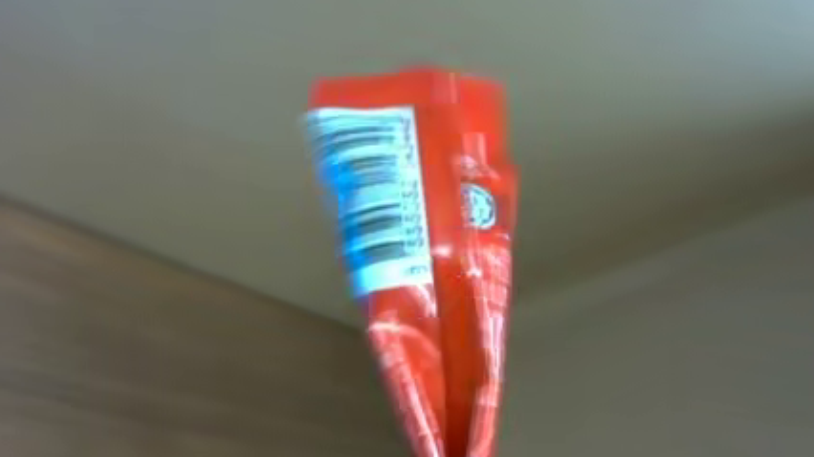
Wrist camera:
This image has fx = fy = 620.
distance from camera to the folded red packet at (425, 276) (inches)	3.6
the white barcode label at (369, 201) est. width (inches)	0.6
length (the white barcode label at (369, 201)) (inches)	1.1
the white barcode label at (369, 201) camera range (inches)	3.7
